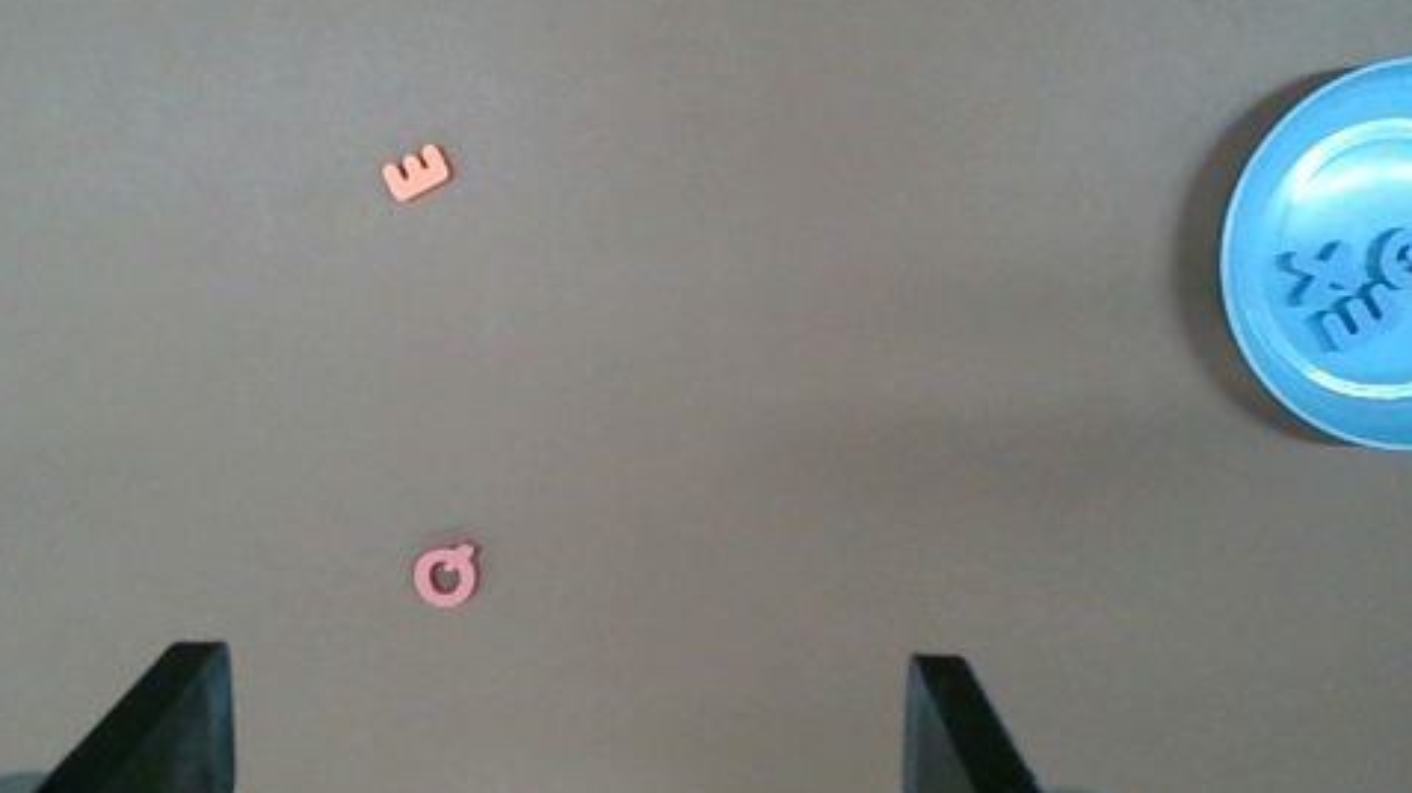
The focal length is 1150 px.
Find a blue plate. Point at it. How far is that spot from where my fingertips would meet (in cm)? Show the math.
Where the fingertips would meet: pixel (570, 709), depth ≈ 16.4 cm
Blue plate: pixel (1398, 255), depth ≈ 58.4 cm
Forward = object depth − fingertip depth = 58.4 − 16.4 = 42.0 cm
Right of the fingertips ≈ 39.8 cm
Down from the fingertips ≈ -7.3 cm
Straight-line distance = √(forward² + right² + down²) = √(42.0² + 39.8² + (-7.3)²) = 58.3 cm
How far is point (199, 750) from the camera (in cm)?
14.0
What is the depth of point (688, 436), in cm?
61.4
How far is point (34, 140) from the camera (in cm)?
61.6
